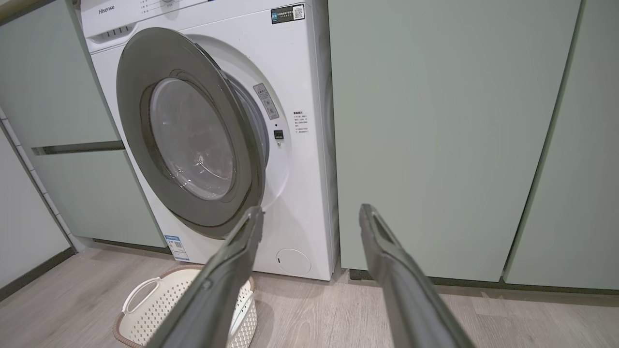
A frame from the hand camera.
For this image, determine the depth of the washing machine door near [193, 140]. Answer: Roughly 68.9 cm.
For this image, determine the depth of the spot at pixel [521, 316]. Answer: Roughly 60.5 cm.
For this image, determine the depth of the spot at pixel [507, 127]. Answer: Roughly 46.3 cm.
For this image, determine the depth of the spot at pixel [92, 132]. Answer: Roughly 73.3 cm.
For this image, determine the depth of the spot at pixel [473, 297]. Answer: Roughly 67.9 cm.
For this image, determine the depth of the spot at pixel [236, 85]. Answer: Roughly 56.4 cm.
